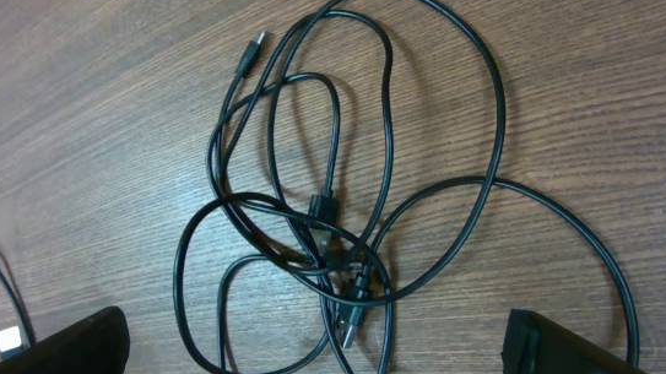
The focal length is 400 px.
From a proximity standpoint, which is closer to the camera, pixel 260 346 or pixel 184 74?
pixel 260 346

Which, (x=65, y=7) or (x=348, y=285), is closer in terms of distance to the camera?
(x=348, y=285)

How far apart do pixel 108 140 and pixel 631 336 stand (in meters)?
0.311

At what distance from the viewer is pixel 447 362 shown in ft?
0.563

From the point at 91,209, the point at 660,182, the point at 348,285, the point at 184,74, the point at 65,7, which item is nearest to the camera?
the point at 660,182

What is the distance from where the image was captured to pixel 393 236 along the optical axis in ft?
0.614

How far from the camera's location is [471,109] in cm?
17.8

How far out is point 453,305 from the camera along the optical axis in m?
0.173

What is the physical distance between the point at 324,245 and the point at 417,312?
0.053 m

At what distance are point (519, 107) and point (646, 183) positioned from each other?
5.4 centimetres

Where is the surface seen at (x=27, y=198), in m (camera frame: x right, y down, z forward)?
(-0.247, 0.009, 0.312)

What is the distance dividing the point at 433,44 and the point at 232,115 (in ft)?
0.391

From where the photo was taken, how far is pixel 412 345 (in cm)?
17.8

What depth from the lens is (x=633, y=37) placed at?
0.156 m

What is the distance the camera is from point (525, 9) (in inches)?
6.83

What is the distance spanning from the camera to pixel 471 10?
7.20 inches

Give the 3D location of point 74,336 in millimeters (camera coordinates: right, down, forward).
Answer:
(-49, 29, 74)

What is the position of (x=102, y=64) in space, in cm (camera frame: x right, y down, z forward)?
(-17.3, -9.2, 29.0)

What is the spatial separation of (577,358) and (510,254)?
3.82 inches

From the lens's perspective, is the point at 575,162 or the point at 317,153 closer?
the point at 575,162

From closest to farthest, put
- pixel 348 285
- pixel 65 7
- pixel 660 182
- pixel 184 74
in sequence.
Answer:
1. pixel 660 182
2. pixel 348 285
3. pixel 184 74
4. pixel 65 7

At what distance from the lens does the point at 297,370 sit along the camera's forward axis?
19.8 cm

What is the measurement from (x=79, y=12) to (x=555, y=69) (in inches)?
13.44
